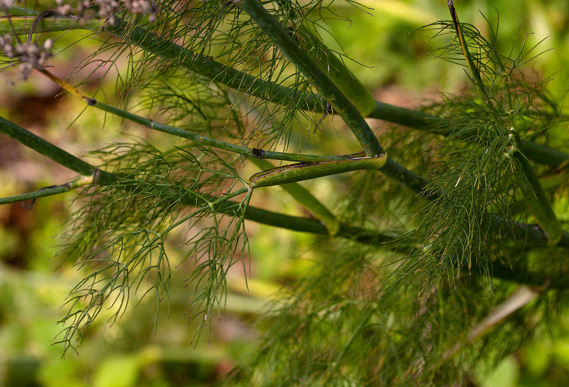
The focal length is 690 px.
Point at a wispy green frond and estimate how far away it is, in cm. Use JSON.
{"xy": [146, 227], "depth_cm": 27.0}
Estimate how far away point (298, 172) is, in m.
0.213
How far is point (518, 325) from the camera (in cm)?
35.2
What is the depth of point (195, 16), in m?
0.235
